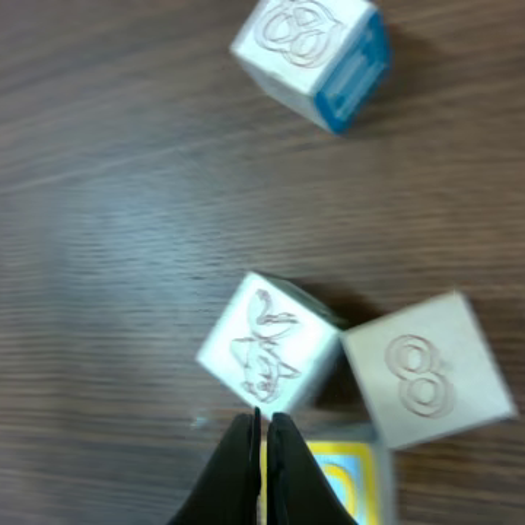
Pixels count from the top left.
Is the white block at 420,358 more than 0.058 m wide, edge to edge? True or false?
False.
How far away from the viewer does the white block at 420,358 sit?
0.111 m.
